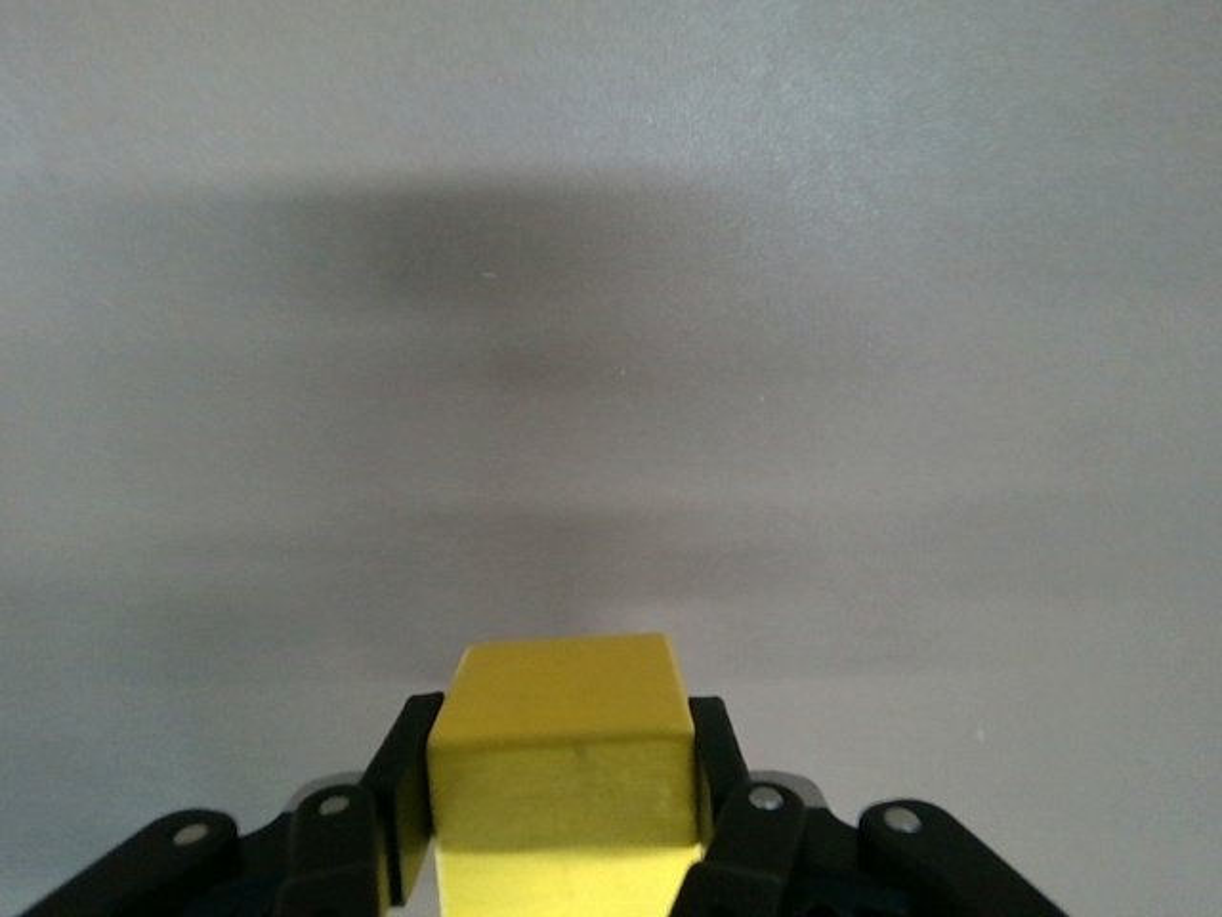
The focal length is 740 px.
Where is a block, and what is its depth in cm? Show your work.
Position in the image: (564, 755)
Opposite edges: (430, 790), (697, 771)
Size in pixels = sqrt((697 - 430)^2 + (790 - 771)^2) = 268 px
Actual size ≈ 4.8 cm
Depth = focal length * actual size / size in pixels = 740 * 4.8 / 268 = 13.3 cm
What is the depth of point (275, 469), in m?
0.225
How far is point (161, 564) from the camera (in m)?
0.238
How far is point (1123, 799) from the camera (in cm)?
26.6
